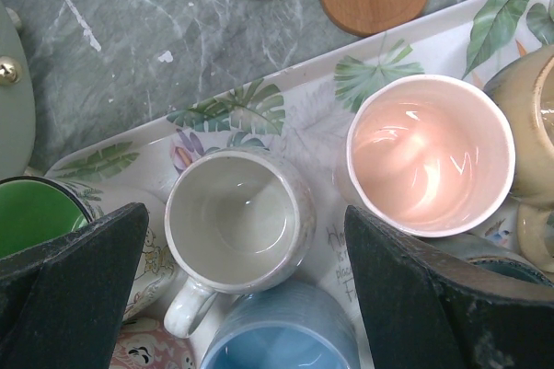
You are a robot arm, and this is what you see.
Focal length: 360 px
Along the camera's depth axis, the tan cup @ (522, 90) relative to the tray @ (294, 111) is closer.
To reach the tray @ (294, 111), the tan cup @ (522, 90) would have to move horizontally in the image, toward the left.
